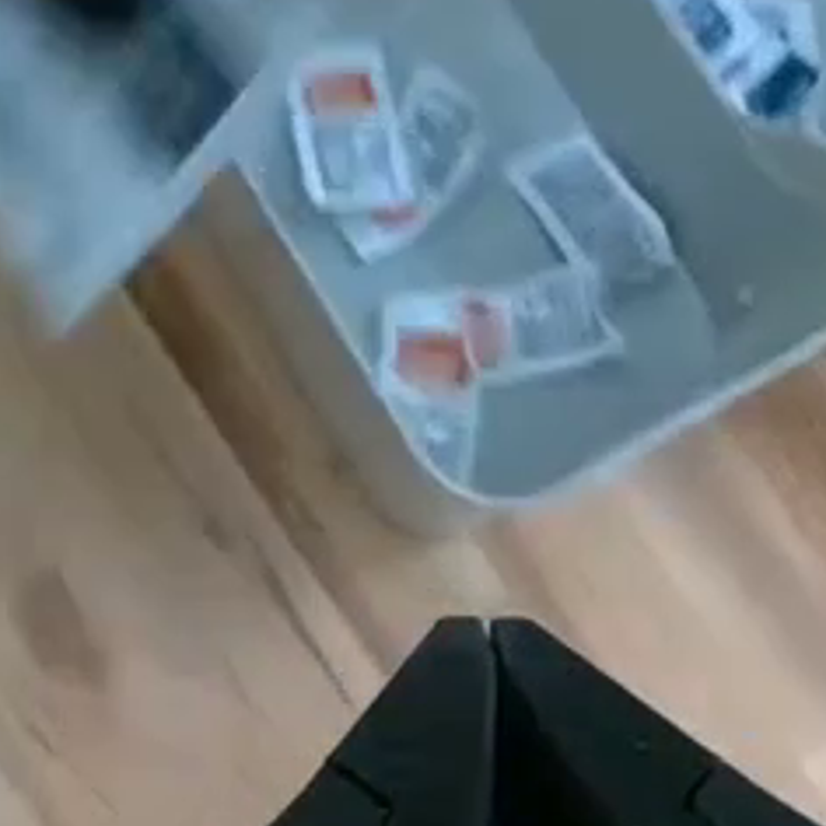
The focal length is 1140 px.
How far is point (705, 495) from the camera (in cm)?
34.0
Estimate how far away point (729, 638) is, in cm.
33.0
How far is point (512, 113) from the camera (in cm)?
35.7
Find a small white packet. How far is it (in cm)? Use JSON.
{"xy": [358, 180], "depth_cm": 33.3}
